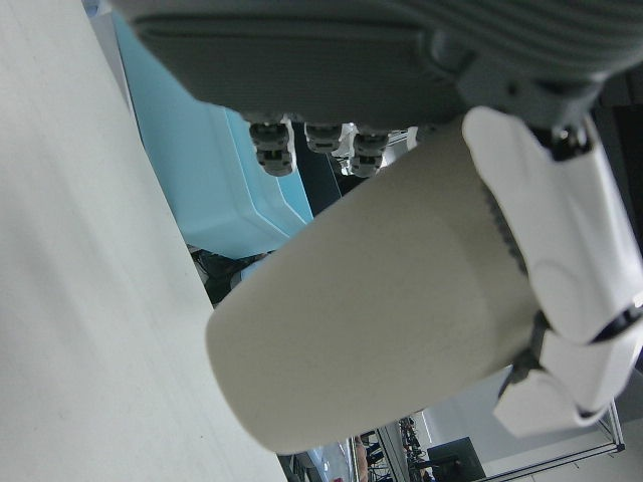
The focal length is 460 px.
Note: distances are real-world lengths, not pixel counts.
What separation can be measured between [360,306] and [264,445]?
2.14 inches

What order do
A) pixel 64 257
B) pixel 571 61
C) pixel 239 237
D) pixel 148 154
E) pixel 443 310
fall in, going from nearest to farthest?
pixel 571 61, pixel 443 310, pixel 64 257, pixel 148 154, pixel 239 237

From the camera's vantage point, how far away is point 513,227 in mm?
84

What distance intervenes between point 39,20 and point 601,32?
42.8 cm

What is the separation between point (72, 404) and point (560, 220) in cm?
28.3

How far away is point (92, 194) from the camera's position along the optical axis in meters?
0.357

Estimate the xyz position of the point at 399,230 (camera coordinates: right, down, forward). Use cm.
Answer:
(1.8, -0.2, 11.1)

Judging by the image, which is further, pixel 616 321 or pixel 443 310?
pixel 443 310

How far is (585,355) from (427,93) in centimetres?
5.7

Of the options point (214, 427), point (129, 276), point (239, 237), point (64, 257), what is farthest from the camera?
point (239, 237)

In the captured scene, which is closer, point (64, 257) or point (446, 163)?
point (446, 163)

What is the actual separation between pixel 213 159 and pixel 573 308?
0.448 metres

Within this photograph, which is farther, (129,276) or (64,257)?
(129,276)

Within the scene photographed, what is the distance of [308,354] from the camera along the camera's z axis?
0.119 m

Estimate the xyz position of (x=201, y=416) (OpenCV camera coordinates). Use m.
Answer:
(-0.106, 0.155, 0.406)

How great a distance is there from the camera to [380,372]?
113 mm

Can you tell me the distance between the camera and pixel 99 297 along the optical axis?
324 millimetres

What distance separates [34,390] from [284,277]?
198 millimetres

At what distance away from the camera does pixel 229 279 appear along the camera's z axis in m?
0.660

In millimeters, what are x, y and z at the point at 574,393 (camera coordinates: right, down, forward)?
(50, 31, 92)

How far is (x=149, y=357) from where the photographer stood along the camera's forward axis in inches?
14.08

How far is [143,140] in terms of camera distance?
1.665ft

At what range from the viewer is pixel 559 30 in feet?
0.190
